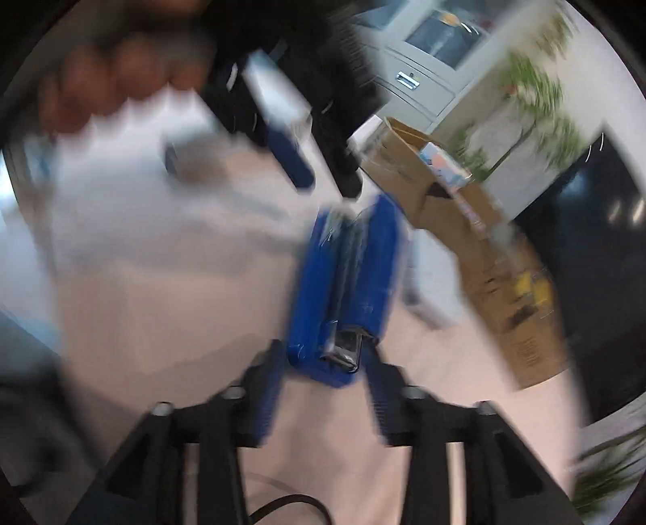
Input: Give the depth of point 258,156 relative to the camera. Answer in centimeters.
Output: 23.9 centimeters
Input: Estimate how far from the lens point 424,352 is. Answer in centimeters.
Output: 19.4 centimeters
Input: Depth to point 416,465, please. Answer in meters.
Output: 0.046 meters
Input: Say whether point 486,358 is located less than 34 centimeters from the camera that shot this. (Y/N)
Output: Y
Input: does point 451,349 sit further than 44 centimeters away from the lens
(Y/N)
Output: N
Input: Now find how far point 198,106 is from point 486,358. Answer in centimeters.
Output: 49.0 centimeters
